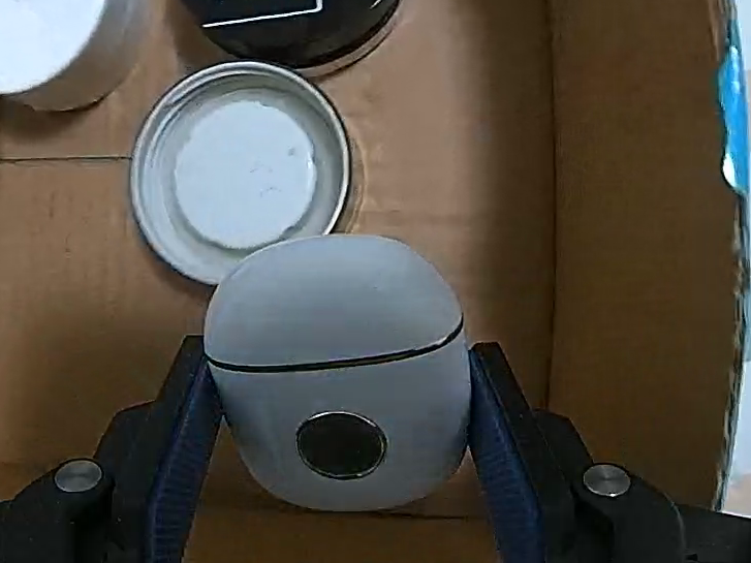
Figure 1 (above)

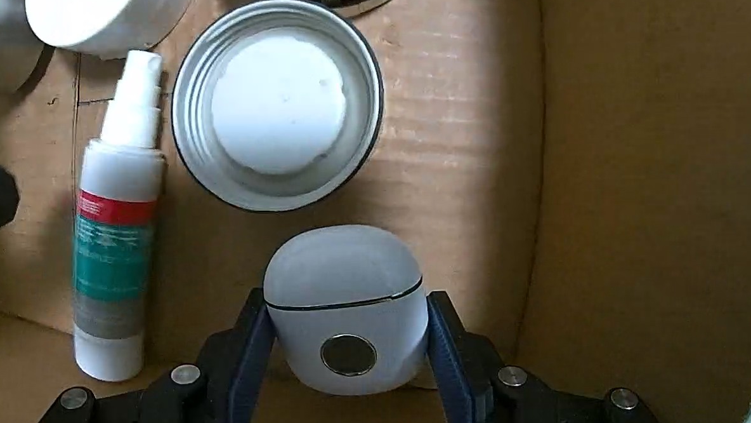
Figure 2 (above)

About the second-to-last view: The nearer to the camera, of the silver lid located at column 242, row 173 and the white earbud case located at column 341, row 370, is the white earbud case.
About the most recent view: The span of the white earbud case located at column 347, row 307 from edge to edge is 0.039 metres.
